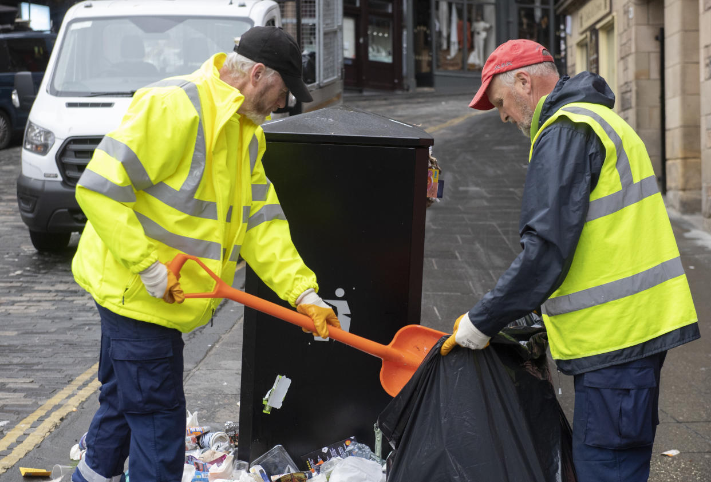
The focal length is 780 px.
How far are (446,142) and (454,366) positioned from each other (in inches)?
460

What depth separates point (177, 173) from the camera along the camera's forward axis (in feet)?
7.89

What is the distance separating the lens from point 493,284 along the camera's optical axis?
5914 mm

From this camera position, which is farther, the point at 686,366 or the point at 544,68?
the point at 686,366

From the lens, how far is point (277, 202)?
2797mm

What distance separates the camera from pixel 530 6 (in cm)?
2394

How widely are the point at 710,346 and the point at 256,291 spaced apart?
2.98m

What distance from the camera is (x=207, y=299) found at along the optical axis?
254 cm

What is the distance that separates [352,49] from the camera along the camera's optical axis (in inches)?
873

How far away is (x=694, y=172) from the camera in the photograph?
29.0 ft

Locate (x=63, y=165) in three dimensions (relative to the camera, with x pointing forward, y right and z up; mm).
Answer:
(6582, -2471, 641)

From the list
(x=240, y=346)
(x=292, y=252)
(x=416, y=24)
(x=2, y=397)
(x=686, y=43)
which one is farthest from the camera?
(x=416, y=24)

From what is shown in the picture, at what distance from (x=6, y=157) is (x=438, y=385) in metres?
12.2

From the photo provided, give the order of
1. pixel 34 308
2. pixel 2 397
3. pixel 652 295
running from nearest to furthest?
1. pixel 652 295
2. pixel 2 397
3. pixel 34 308

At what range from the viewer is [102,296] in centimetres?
244

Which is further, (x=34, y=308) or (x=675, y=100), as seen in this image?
(x=675, y=100)

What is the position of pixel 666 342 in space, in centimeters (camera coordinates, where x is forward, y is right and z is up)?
(213, 85, -28)

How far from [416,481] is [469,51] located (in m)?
22.4

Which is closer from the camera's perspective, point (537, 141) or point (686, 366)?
point (537, 141)

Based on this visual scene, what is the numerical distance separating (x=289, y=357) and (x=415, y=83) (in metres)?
20.9

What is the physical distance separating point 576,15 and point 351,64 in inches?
334

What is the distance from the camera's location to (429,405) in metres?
2.36

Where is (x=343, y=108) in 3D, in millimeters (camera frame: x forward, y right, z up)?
(3355, -51, 571)
